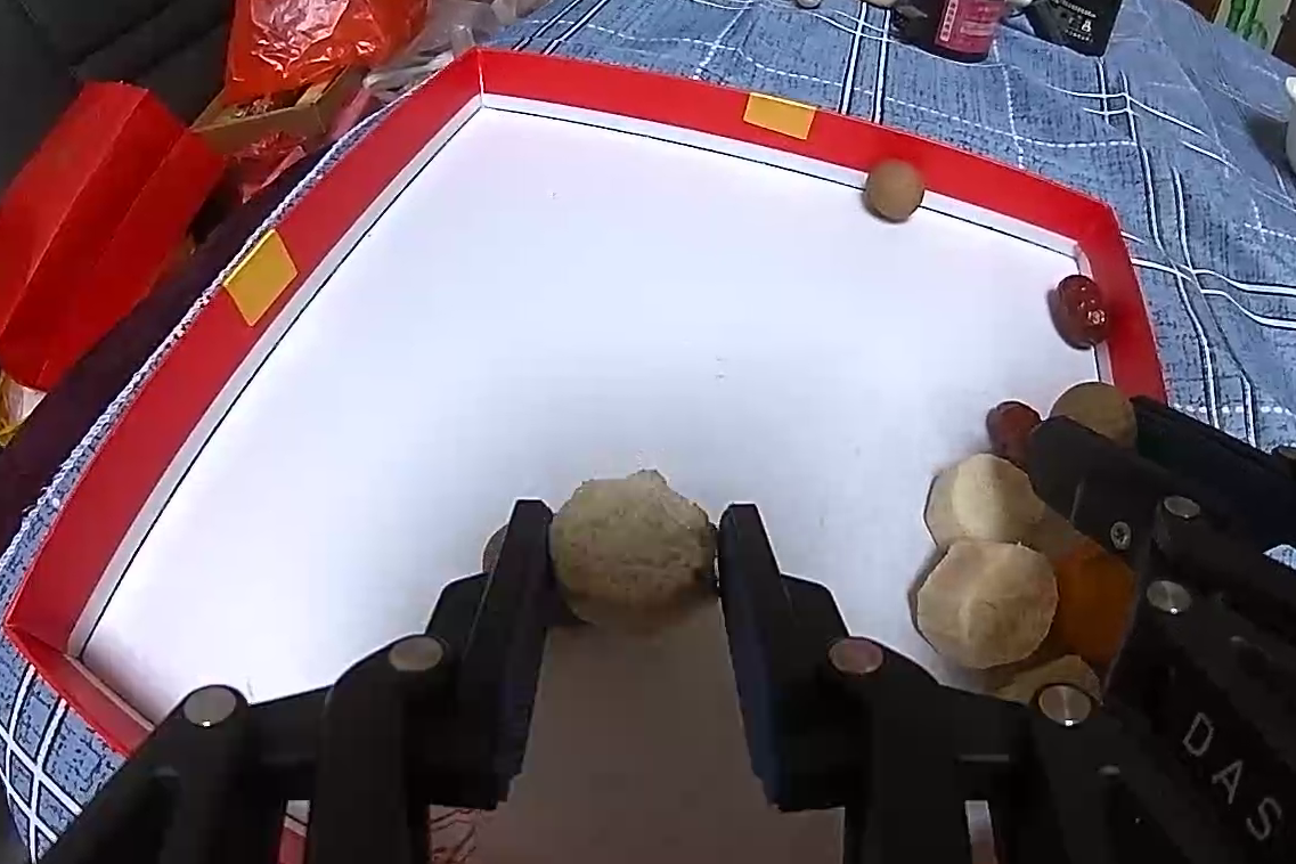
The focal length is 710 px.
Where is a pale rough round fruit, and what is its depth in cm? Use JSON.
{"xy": [634, 562], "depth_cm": 10.3}
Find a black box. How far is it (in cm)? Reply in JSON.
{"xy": [1084, 9], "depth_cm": 35.9}
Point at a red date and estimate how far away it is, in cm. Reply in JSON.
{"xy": [1081, 308], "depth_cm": 20.1}
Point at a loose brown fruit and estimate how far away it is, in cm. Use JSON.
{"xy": [893, 192], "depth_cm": 23.0}
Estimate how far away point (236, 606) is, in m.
0.141
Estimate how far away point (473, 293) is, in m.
0.209
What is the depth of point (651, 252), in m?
0.223
